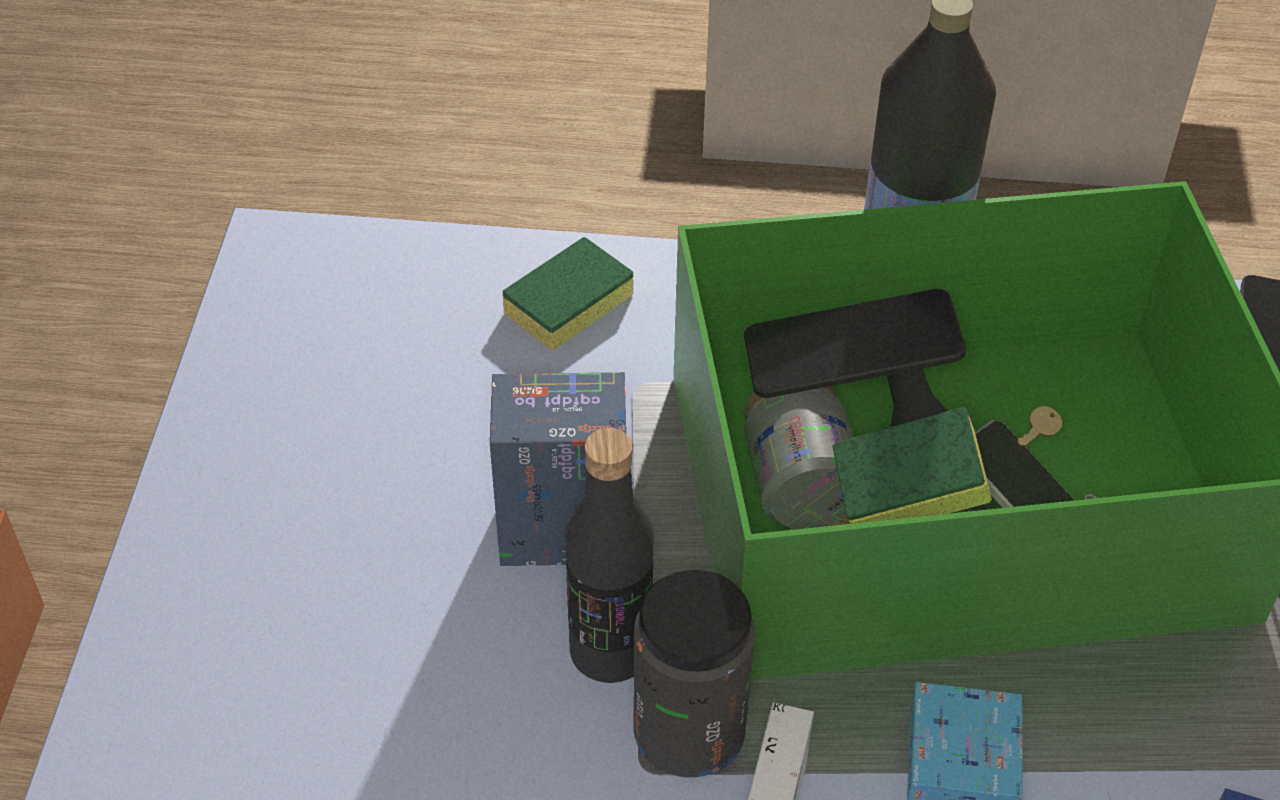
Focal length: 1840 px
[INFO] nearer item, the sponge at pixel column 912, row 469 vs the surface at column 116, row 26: the sponge at pixel column 912, row 469
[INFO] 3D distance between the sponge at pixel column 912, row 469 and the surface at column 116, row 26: 2.46 metres
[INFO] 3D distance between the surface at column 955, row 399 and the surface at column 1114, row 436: 0.13 metres
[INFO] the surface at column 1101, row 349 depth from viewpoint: 1.54 metres
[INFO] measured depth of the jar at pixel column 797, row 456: 1.32 metres
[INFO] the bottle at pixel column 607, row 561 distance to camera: 1.22 metres
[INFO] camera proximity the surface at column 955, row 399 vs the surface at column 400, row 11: the surface at column 955, row 399
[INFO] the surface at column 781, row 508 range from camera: 1.34 metres
